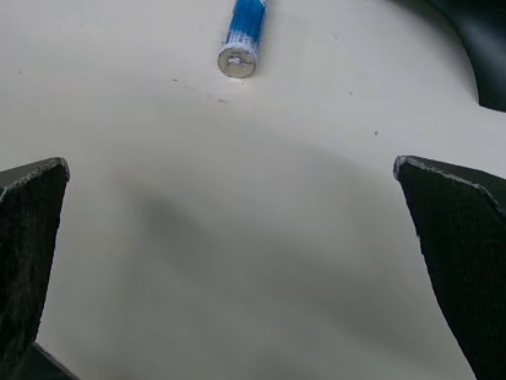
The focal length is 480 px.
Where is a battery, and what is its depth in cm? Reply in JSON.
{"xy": [239, 57], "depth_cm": 16.9}
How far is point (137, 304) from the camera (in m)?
0.118
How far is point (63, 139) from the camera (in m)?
0.155
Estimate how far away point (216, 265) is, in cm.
12.5
